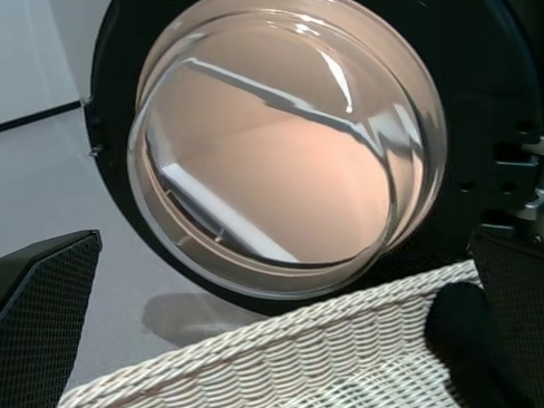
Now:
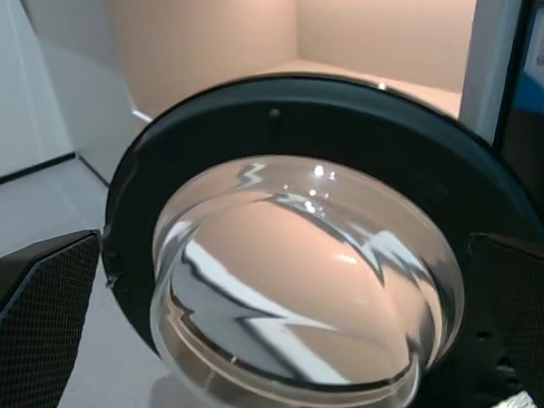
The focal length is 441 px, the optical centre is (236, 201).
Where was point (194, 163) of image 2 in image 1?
[174, 1]
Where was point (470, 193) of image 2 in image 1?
[452, 7]
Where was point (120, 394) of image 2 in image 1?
[115, 310]
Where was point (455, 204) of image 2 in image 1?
[436, 23]
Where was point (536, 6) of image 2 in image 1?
out of view
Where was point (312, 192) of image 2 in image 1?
[290, 14]
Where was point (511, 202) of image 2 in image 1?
[494, 17]
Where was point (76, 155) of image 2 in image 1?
[81, 103]
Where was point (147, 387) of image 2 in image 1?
[141, 305]
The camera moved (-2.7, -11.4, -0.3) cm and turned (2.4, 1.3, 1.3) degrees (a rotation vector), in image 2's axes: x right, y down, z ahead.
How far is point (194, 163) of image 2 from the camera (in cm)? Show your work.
Match in image 1: (174, 1)
Lens distortion: small
Corrected for the turn = (174, 1) rotated by (-2.4, -1.3, -1.3) degrees = (161, 24)
Shift in y = 24 − 163 = -139 px
Pixels from centre = 24 − 201 = -177 px
Depth = (focal length × move down − pixels from centre × move ahead) / shift = (441 × (-11.4) − (-177) × (-0.3)) / (-139) = (-5027.4 − 53.1) / (-139) = -5080.5 / (-139) = 36.6 cm
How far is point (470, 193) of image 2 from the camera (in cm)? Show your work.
Match in image 1: (452, 7)
Lens distortion: small
Corrected for the turn = (452, 7) rotated by (-2.4, -1.3, -1.3) degrees = (432, 26)
Shift in y = 26 − 193 = -167 px
Pixels from centre = 26 − 201 = -175 px
Depth = (focal length × move down − pixels from centre × move ahead) / shift = (441 × (-11.4) − (-175) × (-0.3)) / (-167) = (-5027.4 − 52.5) / (-167) = -5079.9 / (-167) = 30.4 cm
